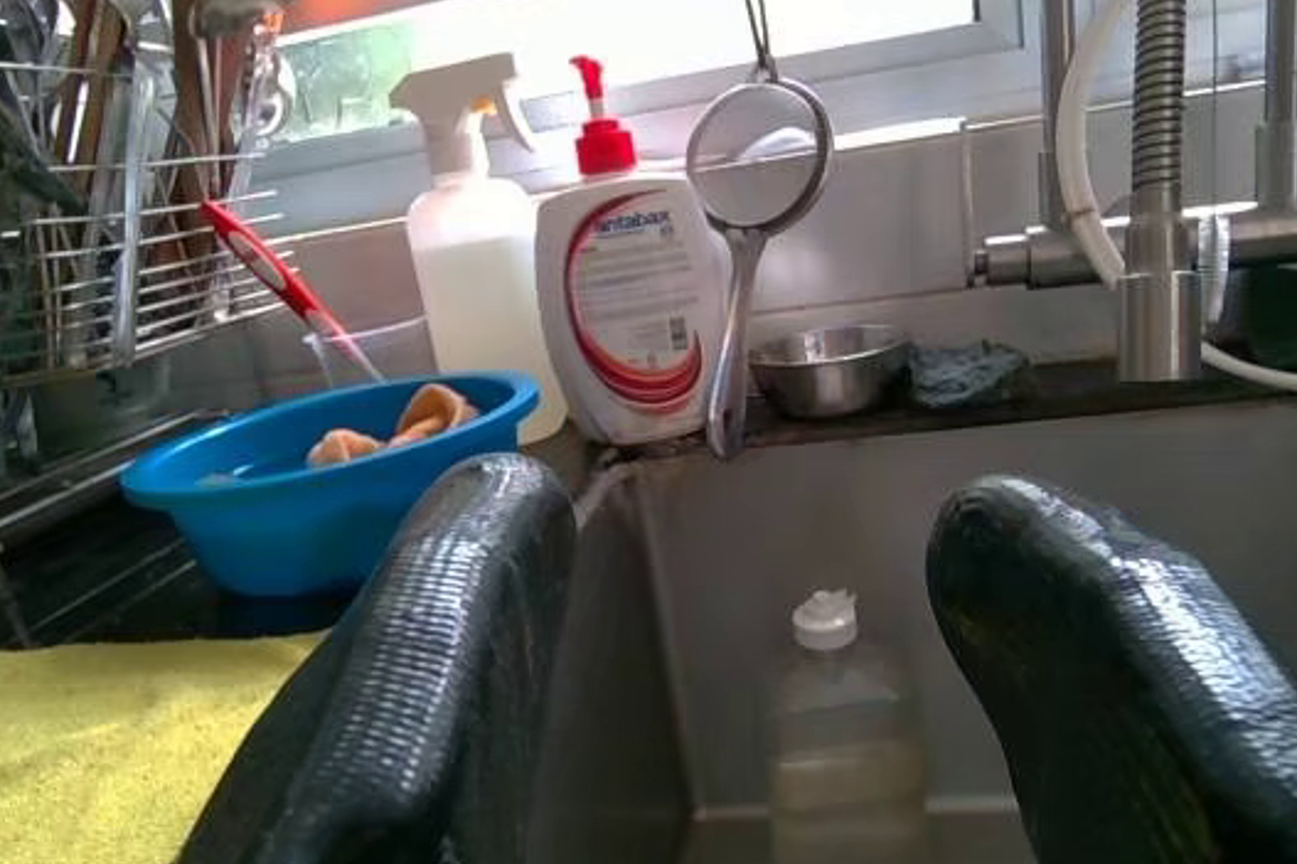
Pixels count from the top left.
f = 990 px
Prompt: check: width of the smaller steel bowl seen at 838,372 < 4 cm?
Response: No.

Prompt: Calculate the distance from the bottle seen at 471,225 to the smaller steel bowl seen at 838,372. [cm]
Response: 20.2 cm.

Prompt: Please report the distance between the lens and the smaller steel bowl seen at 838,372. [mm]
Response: 481 mm.

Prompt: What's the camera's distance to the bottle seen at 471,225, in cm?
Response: 50.7 cm.

